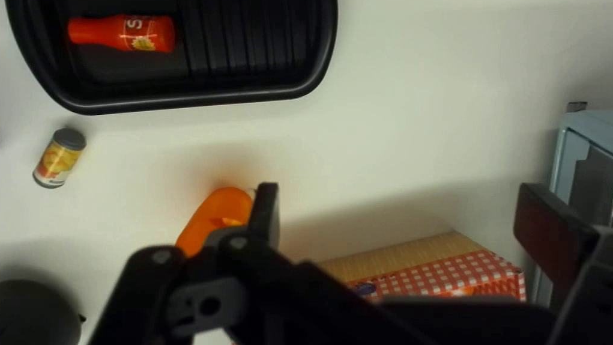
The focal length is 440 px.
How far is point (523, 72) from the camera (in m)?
0.415
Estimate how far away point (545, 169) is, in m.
0.456
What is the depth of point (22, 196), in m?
0.428
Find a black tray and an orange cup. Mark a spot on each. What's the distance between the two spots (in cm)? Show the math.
Black tray: pixel (248, 2), depth ≈ 37.2 cm
Orange cup: pixel (206, 218), depth ≈ 39.9 cm
Difference in the image plane ≈ 19.1 cm
Depth difference = 39.9 − 37.2 = 2.7 cm
Straight-line distance = √(difference in the image plane² + depth difference²) = √(19.1² + 2.7²) = 19.3 cm
